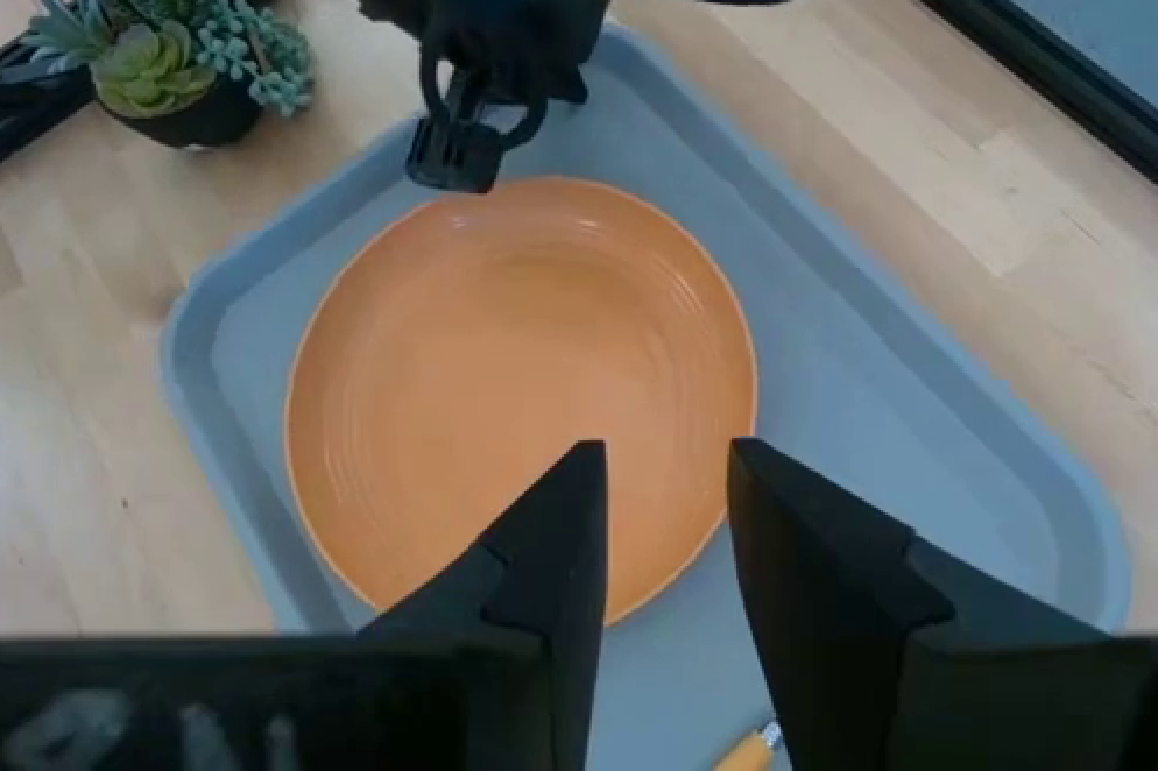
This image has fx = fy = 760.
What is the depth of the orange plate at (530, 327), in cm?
40.5
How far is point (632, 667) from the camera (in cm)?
36.5
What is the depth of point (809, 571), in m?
0.077
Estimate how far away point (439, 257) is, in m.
0.442
